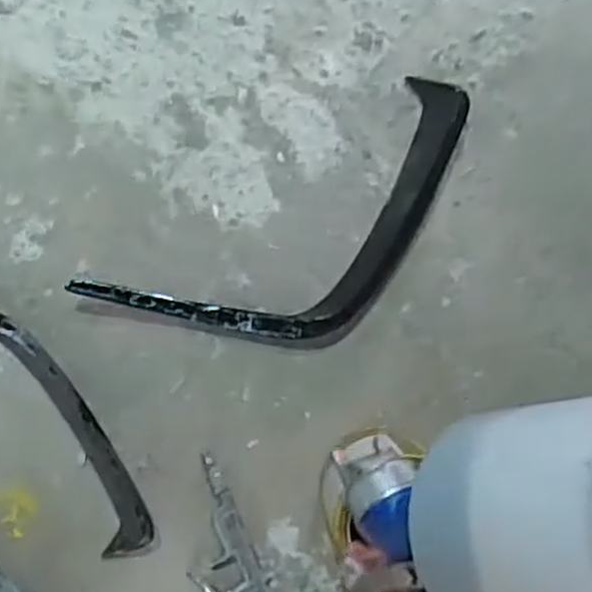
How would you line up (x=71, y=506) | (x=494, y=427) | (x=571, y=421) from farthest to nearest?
1. (x=71, y=506)
2. (x=494, y=427)
3. (x=571, y=421)

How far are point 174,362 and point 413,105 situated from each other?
30.8cm

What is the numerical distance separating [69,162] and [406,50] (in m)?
0.311

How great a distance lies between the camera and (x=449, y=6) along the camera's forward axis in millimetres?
682

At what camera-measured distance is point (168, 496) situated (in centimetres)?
65.6

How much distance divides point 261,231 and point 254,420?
166 mm

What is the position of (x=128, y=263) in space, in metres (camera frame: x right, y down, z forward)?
(-0.148, -0.029, 0.669)

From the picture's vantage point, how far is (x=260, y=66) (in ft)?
2.219

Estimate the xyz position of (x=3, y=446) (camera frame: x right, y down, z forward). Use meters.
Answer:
(-0.257, 0.132, 0.658)

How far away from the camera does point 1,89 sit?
2.146 ft

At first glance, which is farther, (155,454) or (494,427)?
(155,454)

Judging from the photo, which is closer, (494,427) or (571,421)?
(571,421)

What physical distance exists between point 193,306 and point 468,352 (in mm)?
244

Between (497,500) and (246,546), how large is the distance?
1.466ft

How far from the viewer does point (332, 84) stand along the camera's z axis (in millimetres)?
679

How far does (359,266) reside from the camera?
0.667 metres

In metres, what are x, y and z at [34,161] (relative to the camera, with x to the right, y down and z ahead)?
(-0.227, -0.117, 0.658)

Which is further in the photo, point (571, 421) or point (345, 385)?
point (345, 385)

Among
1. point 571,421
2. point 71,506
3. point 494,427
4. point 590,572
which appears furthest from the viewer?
point 71,506

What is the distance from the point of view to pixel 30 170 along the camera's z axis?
2.160 ft

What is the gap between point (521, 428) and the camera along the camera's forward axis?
0.255 meters

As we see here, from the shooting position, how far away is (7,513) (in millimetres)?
654

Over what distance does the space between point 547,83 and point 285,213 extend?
255mm
